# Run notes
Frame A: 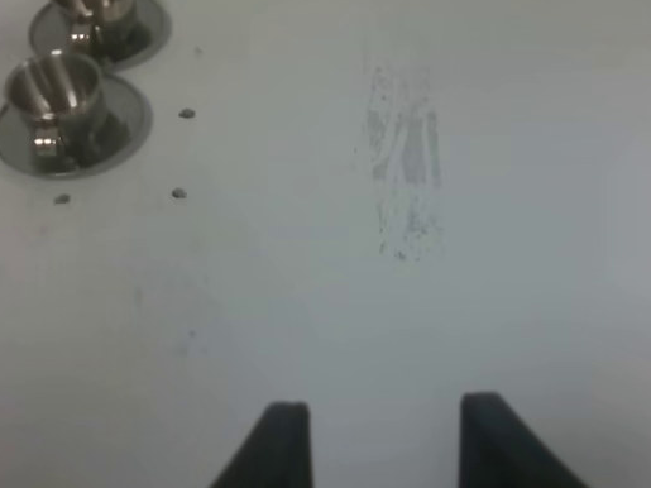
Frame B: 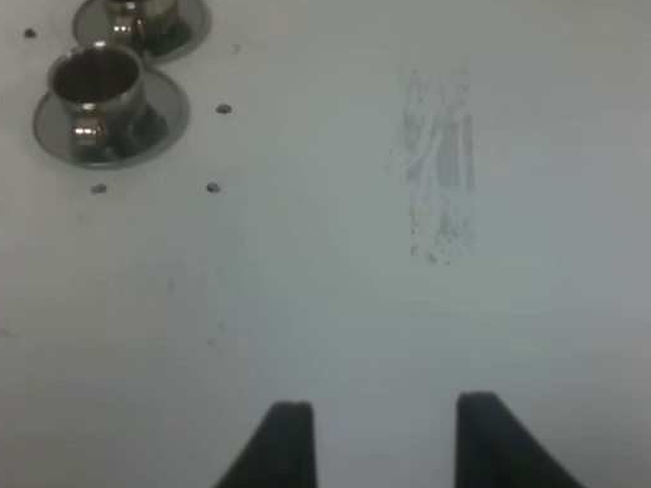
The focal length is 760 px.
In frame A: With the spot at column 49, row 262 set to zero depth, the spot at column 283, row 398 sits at -56 millimetres.
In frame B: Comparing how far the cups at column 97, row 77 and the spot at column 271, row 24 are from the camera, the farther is the spot at column 271, row 24.
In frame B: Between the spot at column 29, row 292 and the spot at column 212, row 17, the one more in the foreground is the spot at column 29, row 292.
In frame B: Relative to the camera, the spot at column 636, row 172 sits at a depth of 444 millimetres.
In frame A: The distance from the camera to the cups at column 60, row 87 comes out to 469 millimetres.
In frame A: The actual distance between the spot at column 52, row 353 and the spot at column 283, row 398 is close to 120 millimetres.
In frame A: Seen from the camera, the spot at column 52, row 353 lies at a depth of 390 millimetres.
